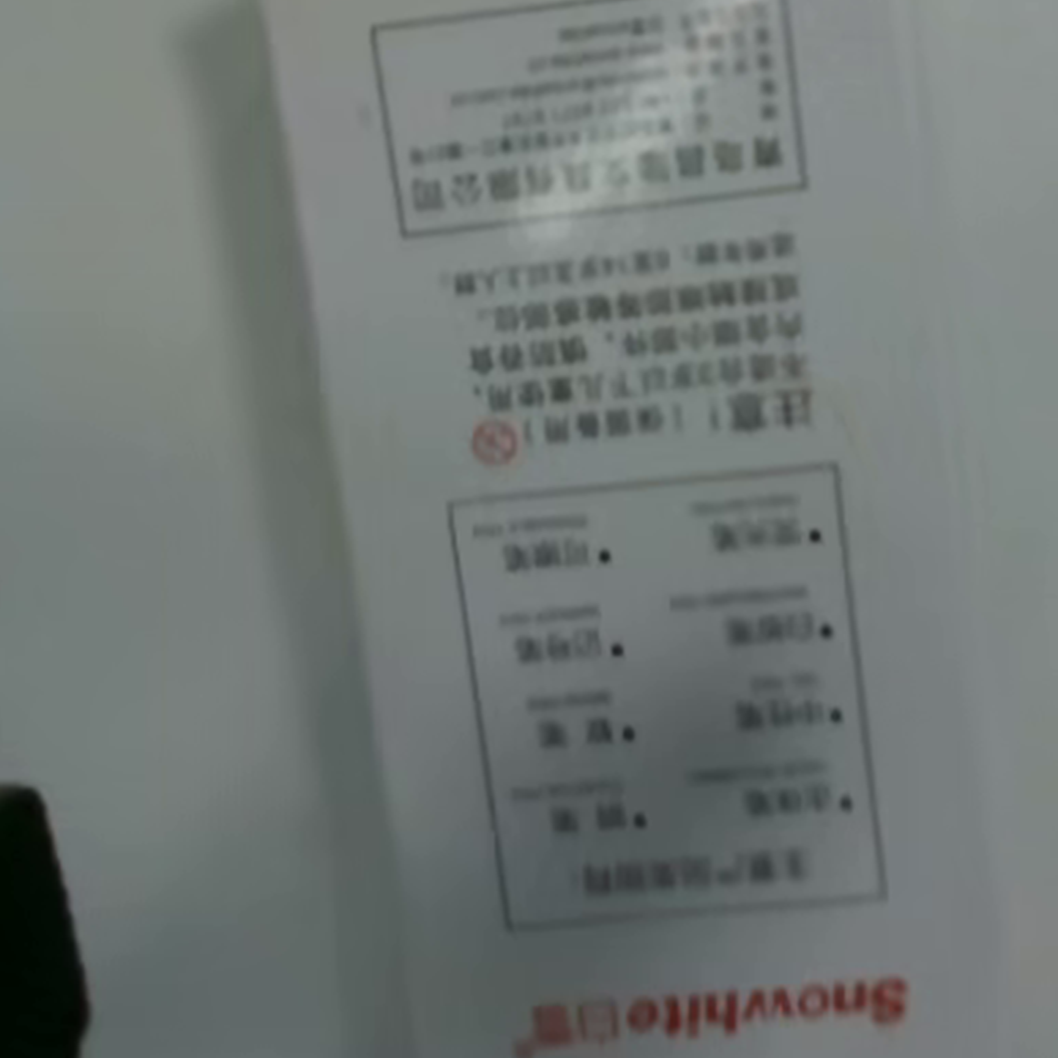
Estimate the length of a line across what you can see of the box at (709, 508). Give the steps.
Physical size ≈ 7.3 cm
Endpoints: (356, 560), (954, 473)
Size in the image = √((954 − 356)² + (560 − 473)²) = 604 px
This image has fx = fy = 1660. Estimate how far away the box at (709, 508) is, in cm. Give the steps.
Depth = focal length × physical size ÷ size in the image = 1660 × 7.3 ÷ 604 = 20.1 cm
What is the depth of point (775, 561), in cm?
19.9
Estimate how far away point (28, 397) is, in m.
0.246
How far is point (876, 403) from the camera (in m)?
0.196
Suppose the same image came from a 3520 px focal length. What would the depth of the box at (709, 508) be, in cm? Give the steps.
Depth = focal length × physical size ÷ size in the image = 3520 × 7.3 ÷ 604 = 42.5 cm
